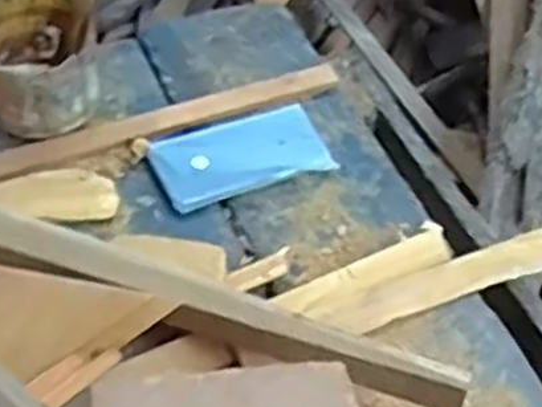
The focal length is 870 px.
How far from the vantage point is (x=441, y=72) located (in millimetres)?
1612

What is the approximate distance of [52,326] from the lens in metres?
0.673

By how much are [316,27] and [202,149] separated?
2.891ft

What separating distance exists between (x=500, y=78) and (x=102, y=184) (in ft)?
2.560

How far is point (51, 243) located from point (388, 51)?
1.104 m

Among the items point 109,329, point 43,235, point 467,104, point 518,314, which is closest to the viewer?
point 109,329

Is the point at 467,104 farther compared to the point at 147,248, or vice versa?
the point at 467,104

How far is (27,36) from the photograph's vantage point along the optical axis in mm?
905

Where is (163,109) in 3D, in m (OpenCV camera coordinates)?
(-0.114, -0.100, 0.919)

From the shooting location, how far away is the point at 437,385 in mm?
665

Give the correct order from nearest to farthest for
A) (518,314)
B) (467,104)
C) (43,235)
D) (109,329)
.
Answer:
(109,329) → (43,235) → (518,314) → (467,104)

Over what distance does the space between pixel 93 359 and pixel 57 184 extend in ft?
0.772

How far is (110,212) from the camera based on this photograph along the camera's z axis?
2.744ft

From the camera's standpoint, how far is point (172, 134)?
896mm

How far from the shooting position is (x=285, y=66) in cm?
98.4

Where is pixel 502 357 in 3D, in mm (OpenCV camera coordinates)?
(208, 138, 780)

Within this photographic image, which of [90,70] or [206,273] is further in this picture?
[90,70]

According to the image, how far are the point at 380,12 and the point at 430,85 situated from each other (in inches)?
8.08

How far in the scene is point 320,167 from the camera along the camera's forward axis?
87.9cm

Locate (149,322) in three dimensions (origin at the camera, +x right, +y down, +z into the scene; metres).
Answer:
(-0.096, 0.094, 0.682)

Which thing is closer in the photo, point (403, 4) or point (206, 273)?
point (206, 273)

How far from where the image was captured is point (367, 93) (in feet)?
3.290

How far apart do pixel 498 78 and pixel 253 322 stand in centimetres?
83.4
